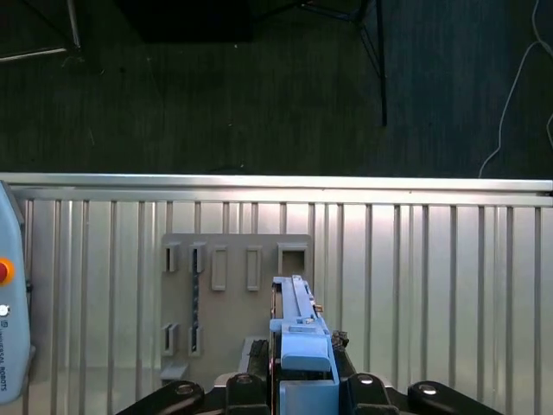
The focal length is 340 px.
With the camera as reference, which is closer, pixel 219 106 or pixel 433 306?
pixel 433 306

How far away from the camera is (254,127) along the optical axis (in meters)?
1.29

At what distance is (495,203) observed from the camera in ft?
1.55

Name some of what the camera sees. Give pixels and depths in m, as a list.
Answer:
- grey fixture plate (234, 295): 0.463 m

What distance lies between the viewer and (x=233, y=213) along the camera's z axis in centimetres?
47.4

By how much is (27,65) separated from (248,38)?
2.828ft

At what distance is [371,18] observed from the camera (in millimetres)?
1268

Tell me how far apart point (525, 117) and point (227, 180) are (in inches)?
54.00

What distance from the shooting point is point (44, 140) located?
4.272 ft

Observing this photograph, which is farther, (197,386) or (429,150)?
(429,150)

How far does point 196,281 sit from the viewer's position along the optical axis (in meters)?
0.45

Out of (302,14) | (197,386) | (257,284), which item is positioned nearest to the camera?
(197,386)

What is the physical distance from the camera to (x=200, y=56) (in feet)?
4.24

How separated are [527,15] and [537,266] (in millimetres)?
1350

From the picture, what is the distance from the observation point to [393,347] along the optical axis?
0.47 m

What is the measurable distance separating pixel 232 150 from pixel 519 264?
3.310 feet

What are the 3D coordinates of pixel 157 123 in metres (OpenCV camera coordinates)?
(-0.452, -0.335, 1.295)

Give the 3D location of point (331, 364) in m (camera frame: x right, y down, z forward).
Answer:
(0.020, 0.056, 0.124)
